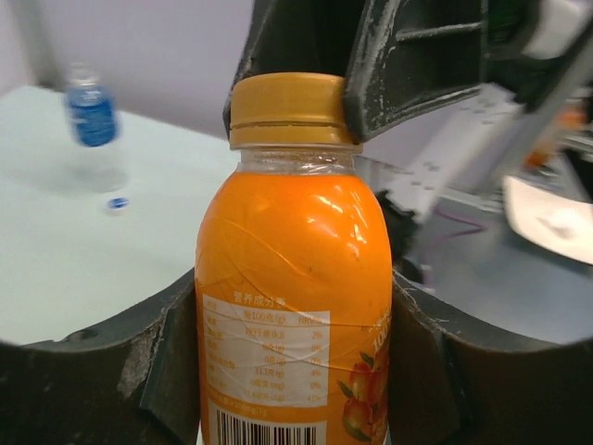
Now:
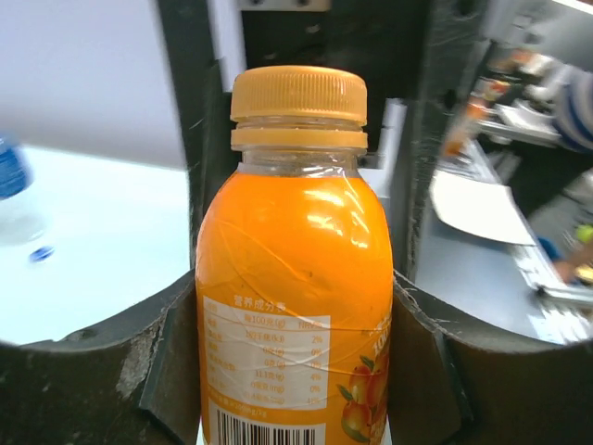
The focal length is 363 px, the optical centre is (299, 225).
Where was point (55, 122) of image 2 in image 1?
[144, 91]
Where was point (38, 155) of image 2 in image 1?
[126, 118]
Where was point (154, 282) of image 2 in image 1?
hidden
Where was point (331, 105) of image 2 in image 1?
moved
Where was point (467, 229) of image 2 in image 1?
[543, 243]
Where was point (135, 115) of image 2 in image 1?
[216, 90]
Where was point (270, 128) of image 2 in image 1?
moved
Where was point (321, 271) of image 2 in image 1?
moved
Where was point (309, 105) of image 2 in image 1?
moved
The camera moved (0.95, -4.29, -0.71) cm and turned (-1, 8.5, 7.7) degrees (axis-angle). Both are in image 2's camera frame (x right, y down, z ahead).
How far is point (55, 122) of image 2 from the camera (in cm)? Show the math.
Same point in image 1: (144, 91)
Lens distortion: small
With the camera's turn undone = (144, 91) rotated by (1, -8.5, -7.7) degrees = (55, 100)
Shift in y = 100 - 122 = -22 px
Pixels from centre = 100 - 225 = -125 px
Depth = (focal length * move down - pixels from centre * move ahead) / shift = (363 * (-4.29) - (-125) * (-0.71)) / (-22) = (-1557.27 - 88.75) / (-22) = -1646.02 / (-22) = 74.8 cm
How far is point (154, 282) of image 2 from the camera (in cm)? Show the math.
Same point in image 1: hidden, so can't triangulate
Depth by eye: about 55.6 cm
